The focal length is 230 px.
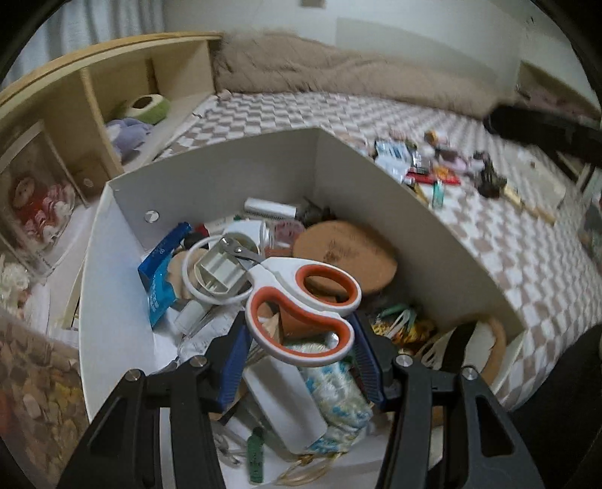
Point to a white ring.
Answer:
(196, 271)

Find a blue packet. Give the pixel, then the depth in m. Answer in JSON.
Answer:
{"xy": [160, 278], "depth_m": 0.201}

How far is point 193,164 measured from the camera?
0.222m

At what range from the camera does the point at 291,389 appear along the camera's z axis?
0.150 meters

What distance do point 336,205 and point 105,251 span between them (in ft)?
0.863

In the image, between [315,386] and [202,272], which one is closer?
[315,386]

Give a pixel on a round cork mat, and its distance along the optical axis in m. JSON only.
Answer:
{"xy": [346, 255], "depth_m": 0.207}

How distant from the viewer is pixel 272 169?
275 mm

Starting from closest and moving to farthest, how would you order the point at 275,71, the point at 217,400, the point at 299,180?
the point at 217,400 → the point at 299,180 → the point at 275,71

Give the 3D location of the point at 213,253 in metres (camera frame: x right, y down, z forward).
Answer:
(-0.083, -0.005, 0.215)

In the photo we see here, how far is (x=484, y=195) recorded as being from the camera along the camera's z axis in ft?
1.298

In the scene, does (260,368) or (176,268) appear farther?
(176,268)

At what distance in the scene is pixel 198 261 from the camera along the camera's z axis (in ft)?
0.680

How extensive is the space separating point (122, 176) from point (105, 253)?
0.093m

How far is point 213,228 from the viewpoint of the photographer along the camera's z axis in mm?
283

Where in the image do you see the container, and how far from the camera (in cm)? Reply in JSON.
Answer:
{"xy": [395, 195], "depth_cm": 19.3}

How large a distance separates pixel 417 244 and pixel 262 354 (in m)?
0.159

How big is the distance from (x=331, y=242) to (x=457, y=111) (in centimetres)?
118.4

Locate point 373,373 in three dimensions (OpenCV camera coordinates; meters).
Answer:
(0.028, 0.043, 0.075)

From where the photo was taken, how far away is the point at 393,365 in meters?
0.073

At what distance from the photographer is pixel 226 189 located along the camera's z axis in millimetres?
267
